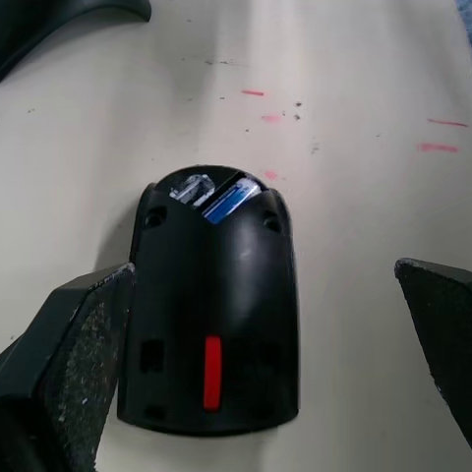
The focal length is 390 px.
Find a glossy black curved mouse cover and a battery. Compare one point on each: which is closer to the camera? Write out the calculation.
Glossy black curved mouse cover: pixel (211, 358), depth ~ 11.5 cm
Battery: pixel (246, 187), depth ~ 15.0 cm
Comparison: 11.5 < 15.0
Closer: glossy black curved mouse cover
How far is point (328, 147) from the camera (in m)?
0.190
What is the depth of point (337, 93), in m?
0.208
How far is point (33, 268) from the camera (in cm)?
14.6
